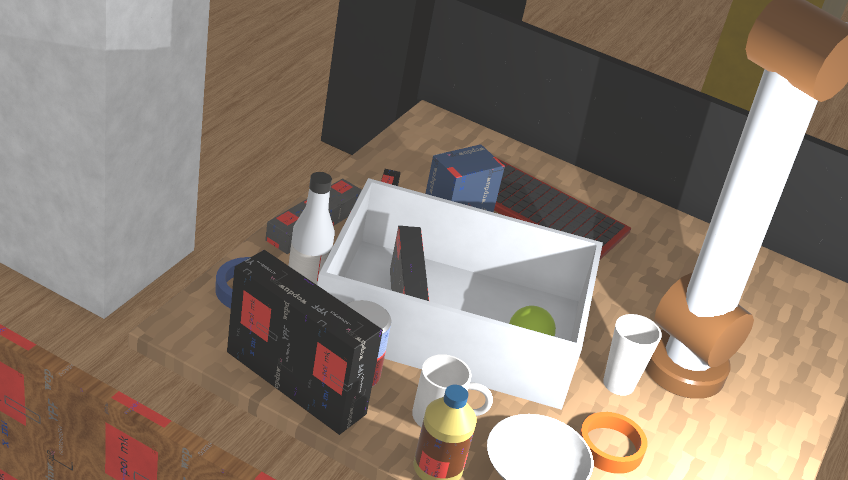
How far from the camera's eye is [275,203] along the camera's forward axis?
334.7 centimetres

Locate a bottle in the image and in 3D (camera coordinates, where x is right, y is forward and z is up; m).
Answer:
(313, 230), at (-0.157, 1.711, 0.013)

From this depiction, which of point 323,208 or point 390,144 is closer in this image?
point 323,208

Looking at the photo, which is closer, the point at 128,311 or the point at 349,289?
the point at 349,289

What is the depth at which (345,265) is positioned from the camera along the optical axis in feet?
6.10

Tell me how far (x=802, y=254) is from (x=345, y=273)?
821mm

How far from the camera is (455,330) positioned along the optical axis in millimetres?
1693

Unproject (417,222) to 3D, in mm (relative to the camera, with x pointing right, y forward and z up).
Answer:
(-10, 1916, 28)

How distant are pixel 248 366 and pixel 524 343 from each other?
1.271 feet

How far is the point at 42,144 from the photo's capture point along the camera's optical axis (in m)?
2.67

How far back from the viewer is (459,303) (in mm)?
1877

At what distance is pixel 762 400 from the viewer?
1.82 meters

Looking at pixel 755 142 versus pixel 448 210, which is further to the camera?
pixel 448 210

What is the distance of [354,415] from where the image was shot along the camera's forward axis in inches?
64.08

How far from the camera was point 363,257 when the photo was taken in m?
1.93

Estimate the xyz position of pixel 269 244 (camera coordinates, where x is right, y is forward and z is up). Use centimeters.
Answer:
(-24.6, 192.0, -0.7)

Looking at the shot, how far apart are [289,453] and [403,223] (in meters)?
0.90

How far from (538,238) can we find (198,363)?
1.833 ft

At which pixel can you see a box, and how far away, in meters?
[303, 340], 1.586 meters
